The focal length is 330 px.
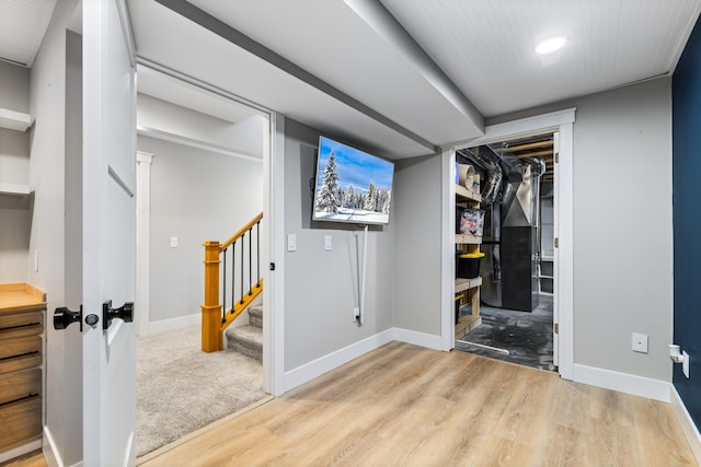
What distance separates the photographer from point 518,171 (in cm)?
543

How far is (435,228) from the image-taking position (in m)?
3.25

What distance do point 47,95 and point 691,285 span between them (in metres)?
3.43

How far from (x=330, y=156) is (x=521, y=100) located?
62.9 inches

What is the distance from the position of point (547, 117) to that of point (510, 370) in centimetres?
209

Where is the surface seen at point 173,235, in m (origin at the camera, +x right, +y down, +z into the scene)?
(-2.08, 0.03, 3.85)

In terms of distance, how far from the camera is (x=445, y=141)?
122 inches

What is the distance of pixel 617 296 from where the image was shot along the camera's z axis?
2.35 m

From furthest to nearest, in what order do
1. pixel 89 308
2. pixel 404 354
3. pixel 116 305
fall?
pixel 404 354
pixel 116 305
pixel 89 308

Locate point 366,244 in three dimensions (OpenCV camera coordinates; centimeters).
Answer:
(15, 10, 310)

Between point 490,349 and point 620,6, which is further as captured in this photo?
point 490,349

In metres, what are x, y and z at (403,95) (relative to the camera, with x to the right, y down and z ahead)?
(0.35, -0.90, 2.12)

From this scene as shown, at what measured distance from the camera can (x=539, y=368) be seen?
2742mm

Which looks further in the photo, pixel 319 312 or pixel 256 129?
pixel 256 129

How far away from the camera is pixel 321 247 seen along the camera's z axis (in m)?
2.66

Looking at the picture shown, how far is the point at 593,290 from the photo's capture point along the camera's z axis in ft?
8.02

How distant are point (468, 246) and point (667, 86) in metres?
2.70

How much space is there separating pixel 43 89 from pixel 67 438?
5.40ft

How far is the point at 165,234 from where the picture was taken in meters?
3.79

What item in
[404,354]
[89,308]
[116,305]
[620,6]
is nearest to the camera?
[89,308]

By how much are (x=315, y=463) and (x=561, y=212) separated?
2431 millimetres

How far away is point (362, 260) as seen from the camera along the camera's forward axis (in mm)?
3080

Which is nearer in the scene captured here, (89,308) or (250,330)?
(89,308)
